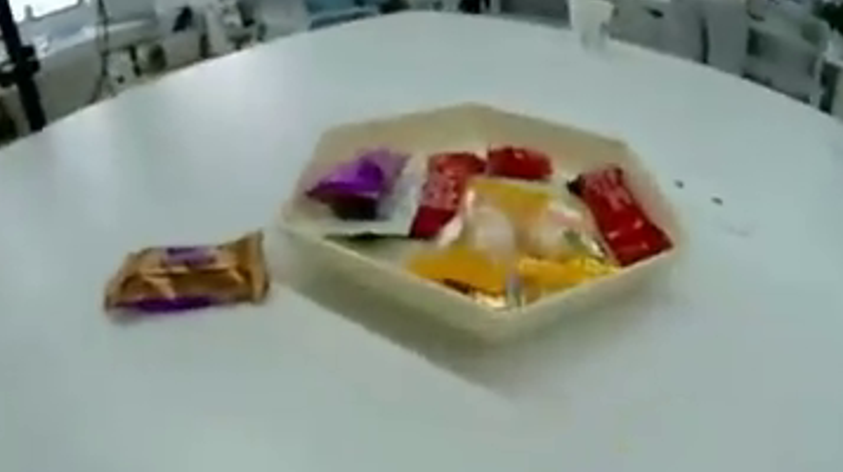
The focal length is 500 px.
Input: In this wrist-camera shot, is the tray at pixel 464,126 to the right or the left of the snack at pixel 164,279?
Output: Right
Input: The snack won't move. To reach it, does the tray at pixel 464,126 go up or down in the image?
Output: Down
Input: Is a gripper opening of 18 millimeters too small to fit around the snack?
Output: Yes
